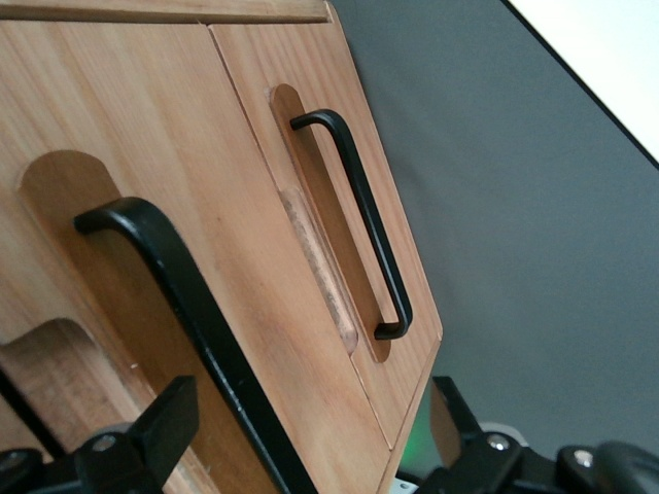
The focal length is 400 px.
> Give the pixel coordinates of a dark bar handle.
column 176, row 289
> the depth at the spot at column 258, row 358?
Looks like 20.1cm.
